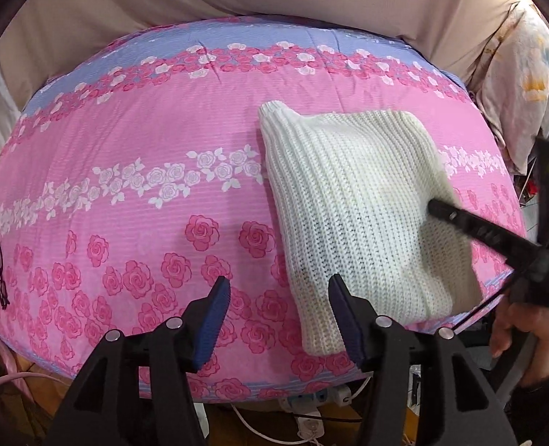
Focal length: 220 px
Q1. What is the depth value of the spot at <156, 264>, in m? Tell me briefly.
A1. The depth of the spot at <156, 264> is 0.21 m.

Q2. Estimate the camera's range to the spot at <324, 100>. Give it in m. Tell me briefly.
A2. The spot at <324, 100> is at a depth of 0.31 m.

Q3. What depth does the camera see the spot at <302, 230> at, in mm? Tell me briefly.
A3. From the viewpoint of this photo, the spot at <302, 230> is 185 mm away.

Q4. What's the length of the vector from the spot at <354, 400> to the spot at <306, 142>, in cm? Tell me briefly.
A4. Measured in 3D, the distance from the spot at <354, 400> to the spot at <306, 142> is 32 cm.

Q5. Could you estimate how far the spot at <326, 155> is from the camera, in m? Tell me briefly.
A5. The spot at <326, 155> has a depth from the camera of 0.20 m.

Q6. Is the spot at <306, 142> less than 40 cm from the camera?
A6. Yep

